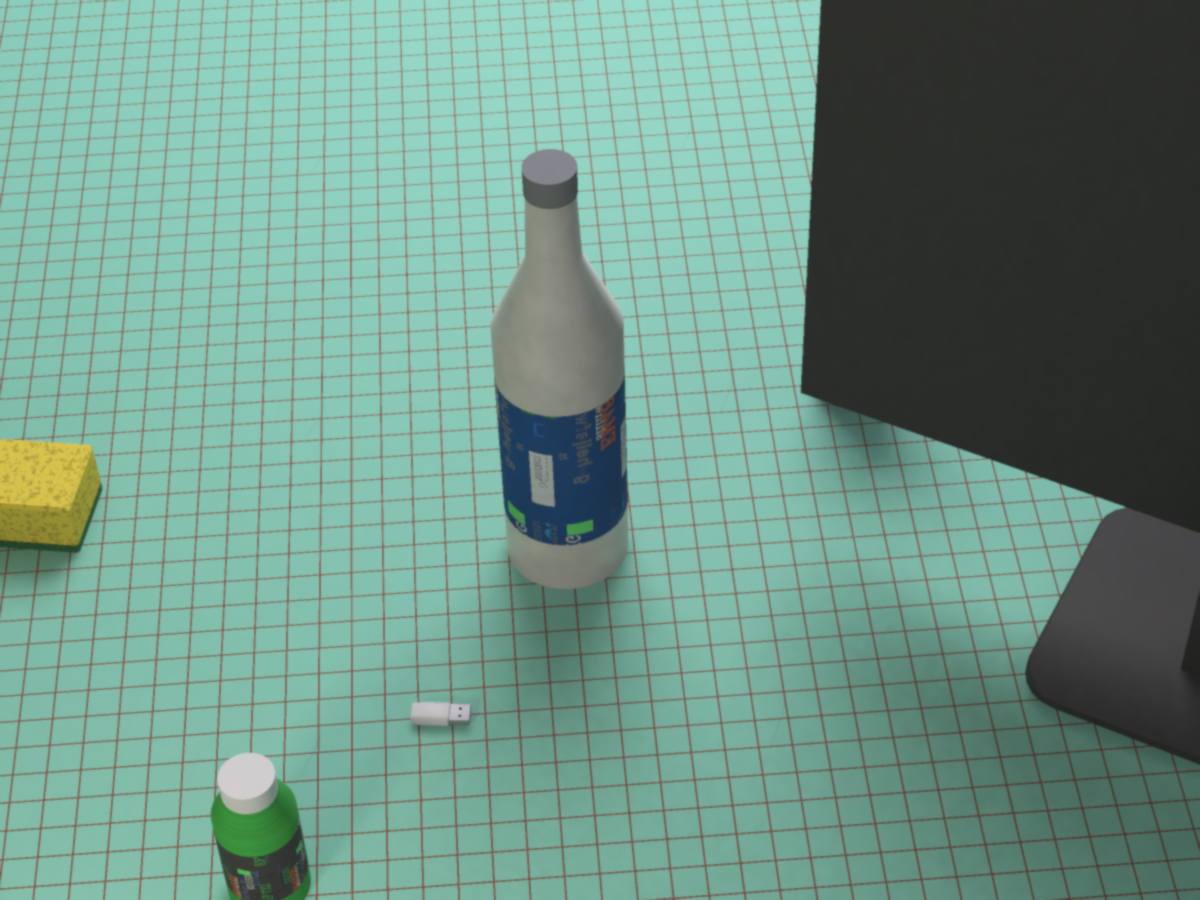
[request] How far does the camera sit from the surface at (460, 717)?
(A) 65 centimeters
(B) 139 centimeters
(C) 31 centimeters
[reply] (B)
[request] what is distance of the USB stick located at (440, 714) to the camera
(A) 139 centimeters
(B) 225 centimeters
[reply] (A)
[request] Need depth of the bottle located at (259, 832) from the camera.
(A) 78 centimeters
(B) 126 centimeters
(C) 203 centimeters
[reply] (B)
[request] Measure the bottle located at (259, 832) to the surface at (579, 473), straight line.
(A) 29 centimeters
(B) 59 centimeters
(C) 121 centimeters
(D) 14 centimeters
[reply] (A)
